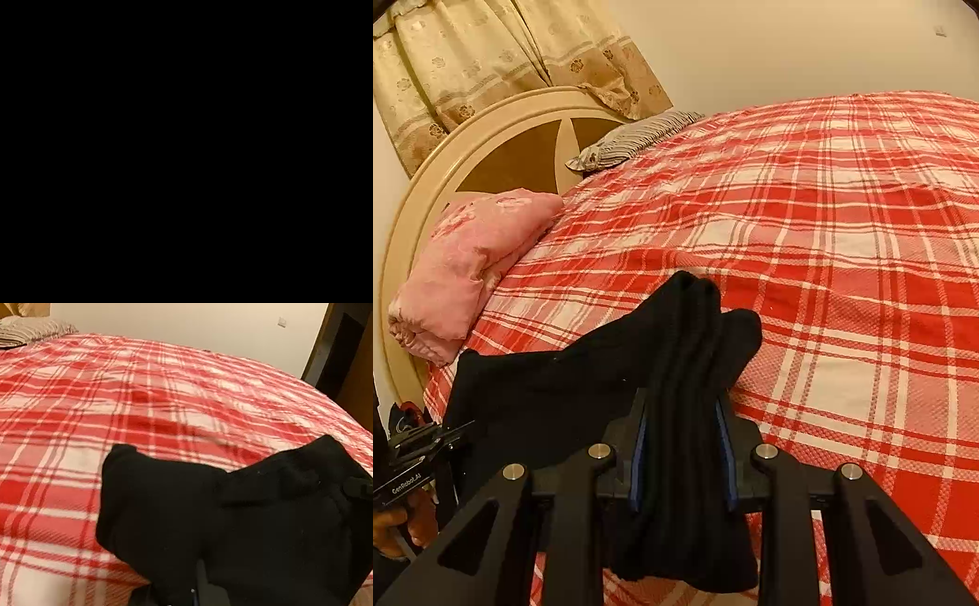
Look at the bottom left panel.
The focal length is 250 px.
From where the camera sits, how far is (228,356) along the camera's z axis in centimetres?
140.4

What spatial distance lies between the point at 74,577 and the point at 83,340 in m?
1.039

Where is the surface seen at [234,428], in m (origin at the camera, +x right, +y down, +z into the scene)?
(0.087, -0.049, 0.441)

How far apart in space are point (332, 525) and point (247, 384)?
688mm

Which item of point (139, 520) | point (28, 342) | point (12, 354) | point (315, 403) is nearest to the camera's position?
point (139, 520)

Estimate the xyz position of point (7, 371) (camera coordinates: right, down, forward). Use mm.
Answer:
(-428, -230, 466)

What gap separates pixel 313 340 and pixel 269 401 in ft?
7.110

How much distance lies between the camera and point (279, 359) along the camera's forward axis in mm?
2298

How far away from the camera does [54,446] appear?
10.53 inches

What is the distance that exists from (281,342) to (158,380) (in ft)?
7.121

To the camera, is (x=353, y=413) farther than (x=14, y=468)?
Yes

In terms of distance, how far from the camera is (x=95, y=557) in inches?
6.50

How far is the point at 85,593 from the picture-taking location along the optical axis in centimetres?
14.0

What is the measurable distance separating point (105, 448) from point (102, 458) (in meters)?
0.021

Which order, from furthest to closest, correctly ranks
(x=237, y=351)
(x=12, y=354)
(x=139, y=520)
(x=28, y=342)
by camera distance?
(x=237, y=351) → (x=28, y=342) → (x=12, y=354) → (x=139, y=520)

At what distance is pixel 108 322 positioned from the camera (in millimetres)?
1871

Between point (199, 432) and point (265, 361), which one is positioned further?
point (265, 361)

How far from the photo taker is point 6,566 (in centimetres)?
13.3

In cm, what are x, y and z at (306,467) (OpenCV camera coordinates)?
(12.0, 0.9, 22.6)

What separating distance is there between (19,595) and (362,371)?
11.199ft

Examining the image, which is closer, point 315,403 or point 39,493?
point 39,493

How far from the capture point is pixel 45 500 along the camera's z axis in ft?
0.644

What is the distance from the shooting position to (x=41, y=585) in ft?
0.435
